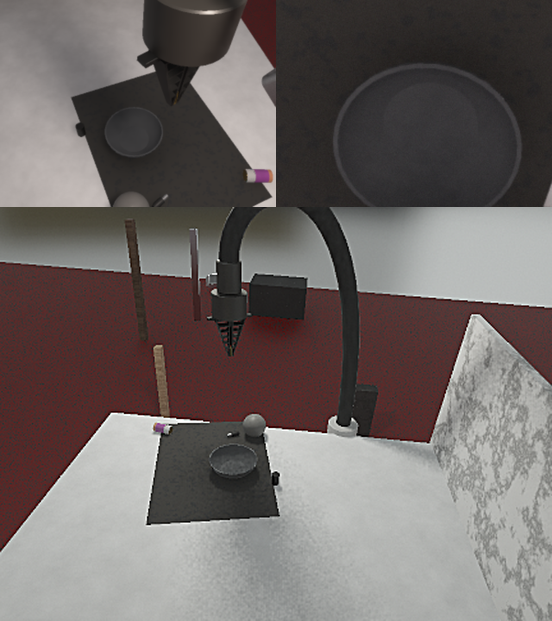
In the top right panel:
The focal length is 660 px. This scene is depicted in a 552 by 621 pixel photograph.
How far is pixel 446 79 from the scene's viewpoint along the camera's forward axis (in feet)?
1.449

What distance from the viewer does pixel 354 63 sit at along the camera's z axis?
0.450 m

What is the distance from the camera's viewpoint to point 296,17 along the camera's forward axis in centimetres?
43.9

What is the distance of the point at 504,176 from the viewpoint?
17.59 inches

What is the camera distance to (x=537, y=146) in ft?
1.535

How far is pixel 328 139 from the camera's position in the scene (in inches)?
18.86

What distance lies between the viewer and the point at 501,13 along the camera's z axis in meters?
0.426
